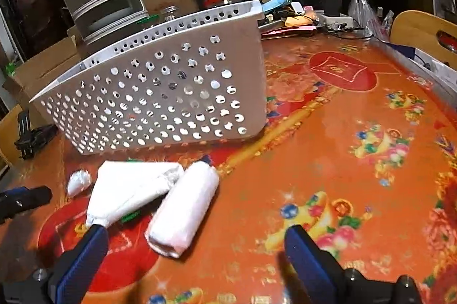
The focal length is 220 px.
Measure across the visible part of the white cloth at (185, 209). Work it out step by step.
Physical size ~ 3.2 cm
Opposite edges: (165, 198), (202, 219)
Size in pixels = sqrt((202 - 165)**2 + (219 - 198)**2) = 43 px
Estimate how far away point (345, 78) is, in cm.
25.9
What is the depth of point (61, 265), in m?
0.074
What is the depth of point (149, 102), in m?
0.197
